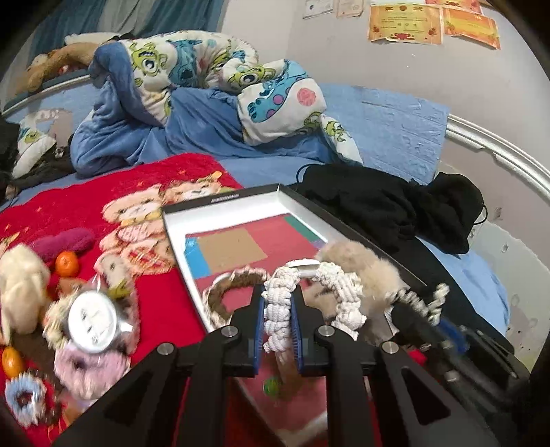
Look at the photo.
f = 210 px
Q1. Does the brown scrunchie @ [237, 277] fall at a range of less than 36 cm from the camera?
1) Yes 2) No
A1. 1)

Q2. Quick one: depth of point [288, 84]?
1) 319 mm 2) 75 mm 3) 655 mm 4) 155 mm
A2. 3)

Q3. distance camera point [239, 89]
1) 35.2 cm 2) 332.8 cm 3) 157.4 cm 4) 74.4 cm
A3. 4)

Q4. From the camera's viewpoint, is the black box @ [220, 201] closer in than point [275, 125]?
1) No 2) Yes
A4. 2)

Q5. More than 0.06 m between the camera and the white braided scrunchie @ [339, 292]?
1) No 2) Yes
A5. 2)

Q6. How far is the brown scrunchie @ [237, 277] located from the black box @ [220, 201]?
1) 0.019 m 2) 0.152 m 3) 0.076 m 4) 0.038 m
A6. 2)

